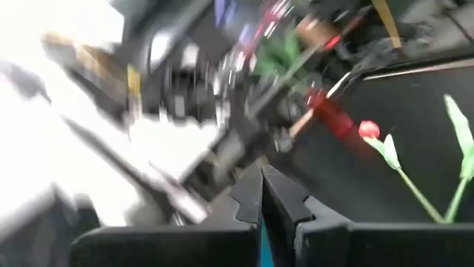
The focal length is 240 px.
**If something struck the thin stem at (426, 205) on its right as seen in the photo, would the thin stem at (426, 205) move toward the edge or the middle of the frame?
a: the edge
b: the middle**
b: the middle

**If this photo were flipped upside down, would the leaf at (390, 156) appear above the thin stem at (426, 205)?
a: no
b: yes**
a: no

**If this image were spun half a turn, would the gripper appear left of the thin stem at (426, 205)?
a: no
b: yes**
a: no

